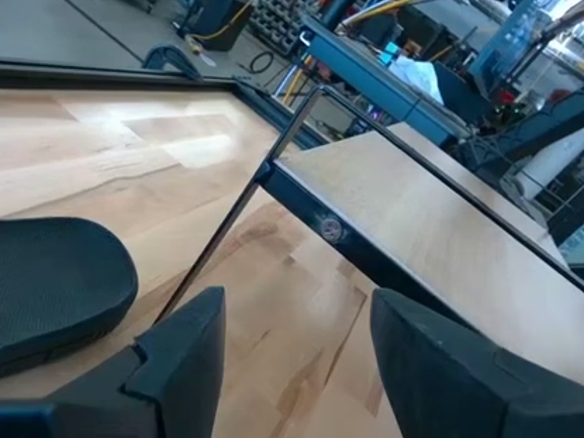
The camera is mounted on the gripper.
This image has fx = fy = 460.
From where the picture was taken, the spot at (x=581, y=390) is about 6.4 cm away.
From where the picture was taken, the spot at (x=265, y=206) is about 43.4 cm away.
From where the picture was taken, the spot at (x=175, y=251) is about 31.2 cm away.
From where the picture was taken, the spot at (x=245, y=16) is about 349.7 cm away.
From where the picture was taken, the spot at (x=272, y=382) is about 26.8 cm away.
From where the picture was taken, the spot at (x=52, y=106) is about 36.9 cm away.
